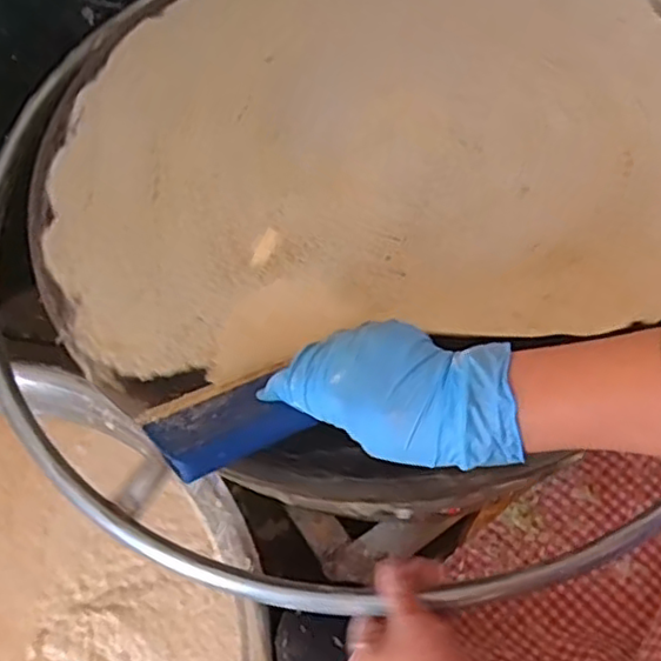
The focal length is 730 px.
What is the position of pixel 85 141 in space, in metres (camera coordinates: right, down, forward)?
(-0.207, -0.160, 0.658)

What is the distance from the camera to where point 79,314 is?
0.58 m

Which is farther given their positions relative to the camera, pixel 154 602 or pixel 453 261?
pixel 154 602

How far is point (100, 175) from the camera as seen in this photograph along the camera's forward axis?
640 mm

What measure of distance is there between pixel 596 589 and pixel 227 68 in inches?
22.07

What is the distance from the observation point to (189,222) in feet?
2.00

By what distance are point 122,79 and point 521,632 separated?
588mm

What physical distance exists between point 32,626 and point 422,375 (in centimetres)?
50.0

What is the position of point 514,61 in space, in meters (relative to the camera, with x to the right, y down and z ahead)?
(0.166, -0.240, 0.648)

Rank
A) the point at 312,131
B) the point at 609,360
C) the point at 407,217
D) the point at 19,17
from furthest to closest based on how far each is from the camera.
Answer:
1. the point at 19,17
2. the point at 312,131
3. the point at 407,217
4. the point at 609,360

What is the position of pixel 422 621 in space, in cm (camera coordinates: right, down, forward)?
(5.7, 17.8, 43.2)

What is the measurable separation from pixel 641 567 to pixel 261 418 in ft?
1.20

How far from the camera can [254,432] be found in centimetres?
41.9

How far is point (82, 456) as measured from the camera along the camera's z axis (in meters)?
0.76

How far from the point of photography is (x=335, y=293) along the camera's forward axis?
1.841 feet

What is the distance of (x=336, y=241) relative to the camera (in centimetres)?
58.3

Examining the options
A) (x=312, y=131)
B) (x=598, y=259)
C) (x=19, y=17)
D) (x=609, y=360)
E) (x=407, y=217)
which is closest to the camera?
(x=609, y=360)

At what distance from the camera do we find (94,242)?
606 millimetres

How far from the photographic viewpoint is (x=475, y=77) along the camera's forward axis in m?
0.64

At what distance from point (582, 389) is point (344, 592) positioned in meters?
0.23

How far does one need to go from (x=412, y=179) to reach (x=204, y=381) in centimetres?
23.6

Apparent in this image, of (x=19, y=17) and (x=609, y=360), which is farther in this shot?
(x=19, y=17)

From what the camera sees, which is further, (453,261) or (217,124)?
(217,124)
